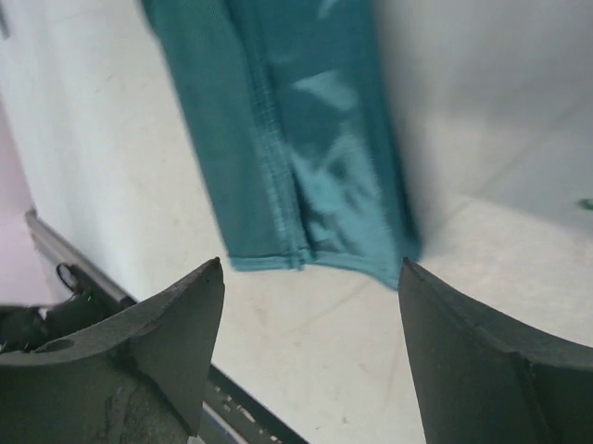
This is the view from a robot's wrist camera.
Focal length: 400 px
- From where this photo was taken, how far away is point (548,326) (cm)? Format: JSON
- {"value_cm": 15.7}
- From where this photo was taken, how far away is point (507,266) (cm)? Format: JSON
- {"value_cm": 16.1}
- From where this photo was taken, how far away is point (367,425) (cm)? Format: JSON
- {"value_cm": 26.1}
